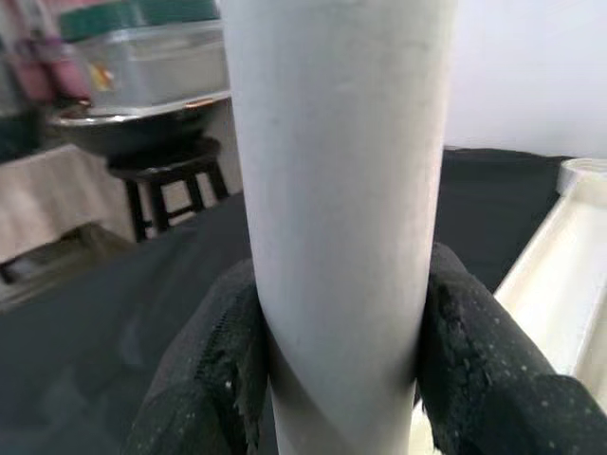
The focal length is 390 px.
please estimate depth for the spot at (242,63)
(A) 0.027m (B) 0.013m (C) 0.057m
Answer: C
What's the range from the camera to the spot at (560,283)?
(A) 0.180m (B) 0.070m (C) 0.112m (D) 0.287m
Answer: D
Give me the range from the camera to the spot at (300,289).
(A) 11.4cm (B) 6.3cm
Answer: B
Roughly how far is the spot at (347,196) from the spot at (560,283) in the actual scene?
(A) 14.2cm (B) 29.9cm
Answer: B
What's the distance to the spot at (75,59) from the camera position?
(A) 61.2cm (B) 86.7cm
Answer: B
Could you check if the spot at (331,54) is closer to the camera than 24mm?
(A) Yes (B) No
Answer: B
